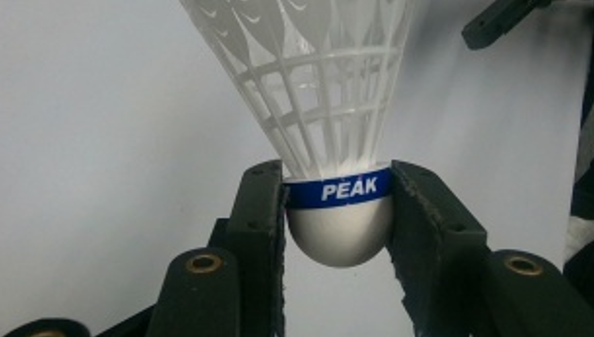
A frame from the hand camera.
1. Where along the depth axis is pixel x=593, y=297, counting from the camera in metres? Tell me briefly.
Looks like 0.322m.
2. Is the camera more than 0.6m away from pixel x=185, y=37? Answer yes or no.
No
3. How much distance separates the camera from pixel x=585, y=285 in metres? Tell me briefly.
0.329m, roughly.
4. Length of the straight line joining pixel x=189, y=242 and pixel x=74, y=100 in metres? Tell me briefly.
About 0.152m.
